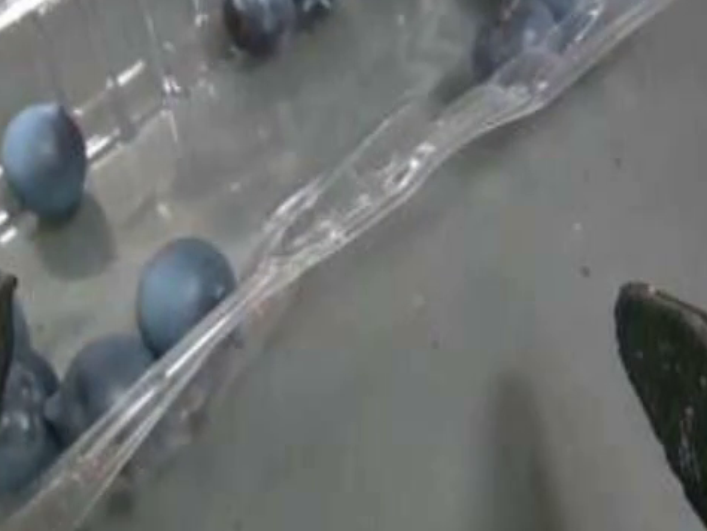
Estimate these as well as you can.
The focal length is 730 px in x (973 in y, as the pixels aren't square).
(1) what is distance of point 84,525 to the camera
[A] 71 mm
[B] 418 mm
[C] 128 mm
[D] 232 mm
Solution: C
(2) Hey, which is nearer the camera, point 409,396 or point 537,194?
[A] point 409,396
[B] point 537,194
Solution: A
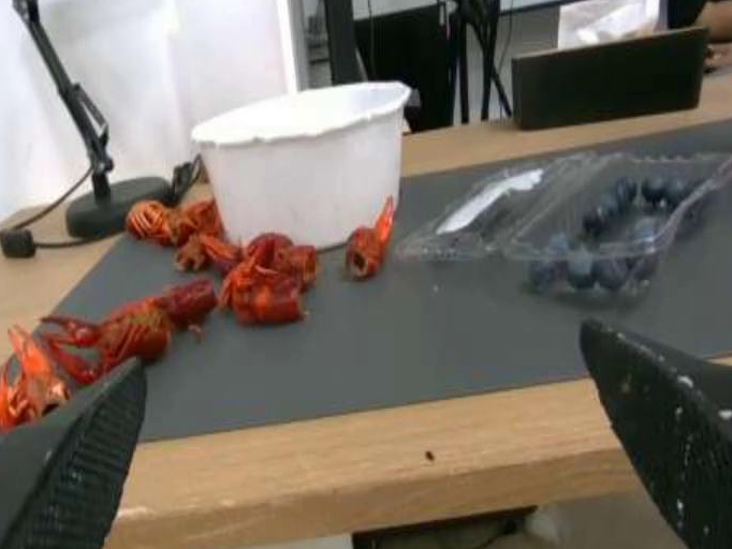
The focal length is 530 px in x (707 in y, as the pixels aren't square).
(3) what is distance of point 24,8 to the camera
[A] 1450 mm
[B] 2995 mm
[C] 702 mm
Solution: C
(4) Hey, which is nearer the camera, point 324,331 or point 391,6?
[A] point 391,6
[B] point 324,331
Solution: B
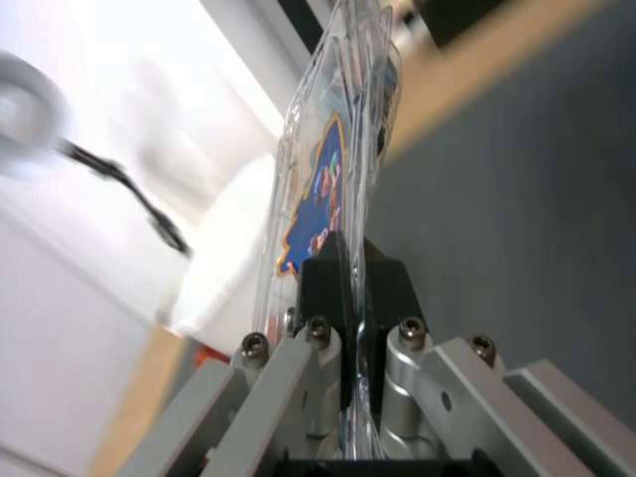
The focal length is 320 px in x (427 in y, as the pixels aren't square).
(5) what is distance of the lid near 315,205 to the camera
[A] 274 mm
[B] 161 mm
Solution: B
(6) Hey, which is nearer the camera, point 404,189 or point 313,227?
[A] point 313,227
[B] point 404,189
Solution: A
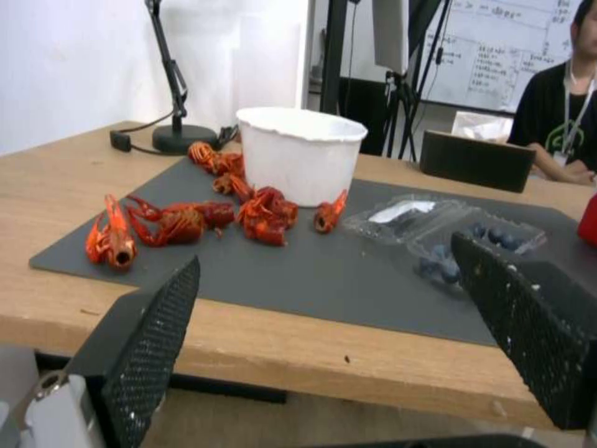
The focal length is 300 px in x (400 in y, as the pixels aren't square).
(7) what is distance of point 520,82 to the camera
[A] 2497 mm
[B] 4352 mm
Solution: A
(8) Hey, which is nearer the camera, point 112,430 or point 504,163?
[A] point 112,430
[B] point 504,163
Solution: A
